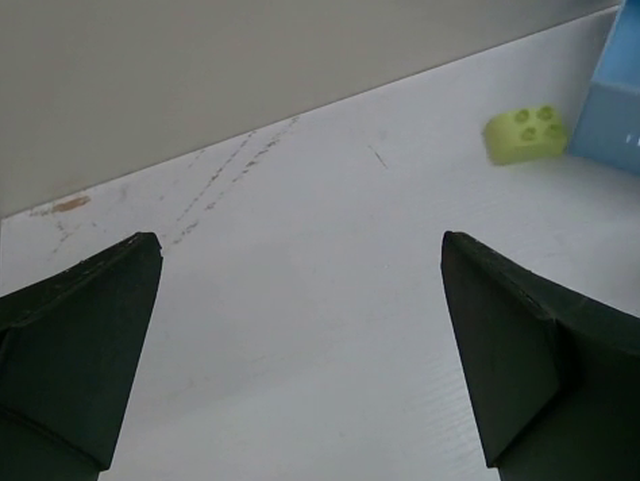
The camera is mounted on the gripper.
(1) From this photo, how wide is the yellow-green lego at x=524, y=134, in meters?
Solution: 0.037 meters
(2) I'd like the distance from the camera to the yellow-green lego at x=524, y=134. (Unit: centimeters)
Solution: 36.7 centimeters
